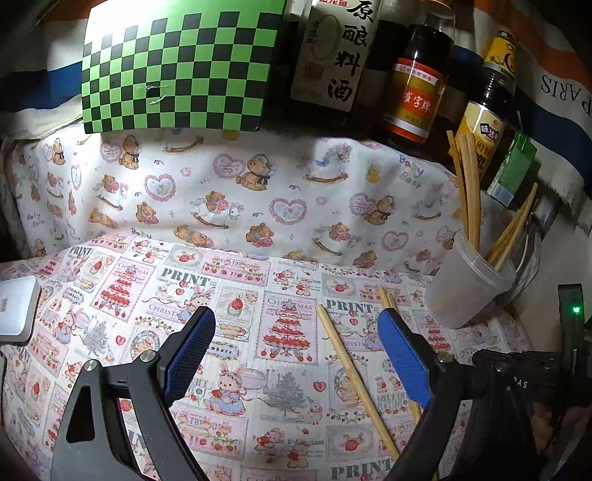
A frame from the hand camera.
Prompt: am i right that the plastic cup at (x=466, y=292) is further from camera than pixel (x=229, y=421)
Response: yes

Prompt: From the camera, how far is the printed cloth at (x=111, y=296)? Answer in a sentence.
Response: In camera coordinates, the printed cloth at (x=111, y=296) has a depth of 17.1 cm.

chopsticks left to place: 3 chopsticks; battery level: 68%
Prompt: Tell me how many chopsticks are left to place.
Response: There are 3 chopsticks left to place.

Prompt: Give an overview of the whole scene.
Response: A black gripper with blue pads reaches over a surface covered in a pink and white printed cloth, where some wooden sticks are lying. A translucent cup holding more sticks stands to the right. Behind it are bottles with printed labels and a checkered item, with more patterned fabric hanging below them.

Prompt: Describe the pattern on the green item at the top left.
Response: It has a black and green checkerboard pattern.

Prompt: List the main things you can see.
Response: I can see wooden sticks, a translucent cup, labelled bottles, a green and black checkered item, a small green carton, printed cloths, a white object at the left edge and a black gripper with blue pads.

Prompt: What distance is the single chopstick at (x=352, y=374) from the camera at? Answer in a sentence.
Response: Relative to the camera, the single chopstick at (x=352, y=374) sits at a depth of 16.8 cm.

